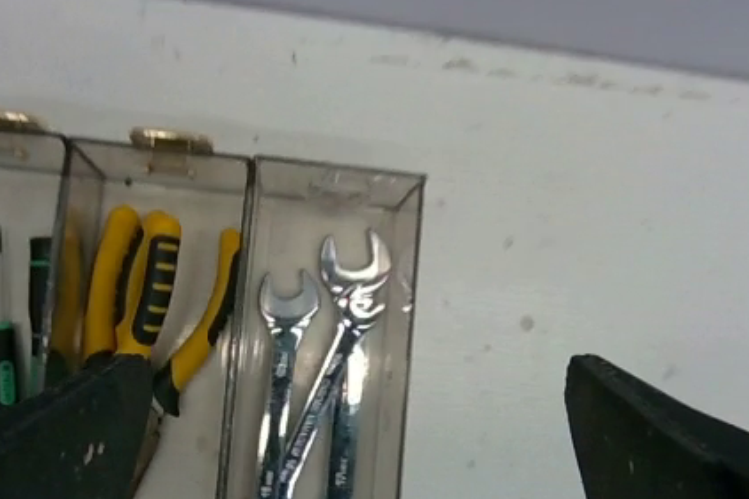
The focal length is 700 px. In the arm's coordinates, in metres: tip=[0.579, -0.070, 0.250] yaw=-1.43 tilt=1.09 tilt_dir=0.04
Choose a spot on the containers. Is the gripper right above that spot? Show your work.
Containers: at (409, 391)
Spot straight below the gripper: (293, 403)
Error right in the image ≈ 0.064 m
Error up in the image ≈ 0.006 m
Image right, in the arm's axes = (cos(yaw), sin(yaw)) = (cos(-1.43), sin(-1.43)) = (0.140, -0.990)
Image up, in the arm's axes = (-sin(yaw), cos(yaw)) = (0.990, 0.140)
Move = error right × image right + error up × image up = 0.064 × (0.140, -0.990) + 0.006 × (0.990, 0.140) = (0.015, -0.063) m
New position = tip + move = (0.579, -0.070) + (0.015, -0.063) = (0.594, -0.133) m
Length of the move = √(0.015² + (-0.063)²) = 0.065 m
Lined up (within 0.02 m)? 0.065 ≥ 0.02, so no
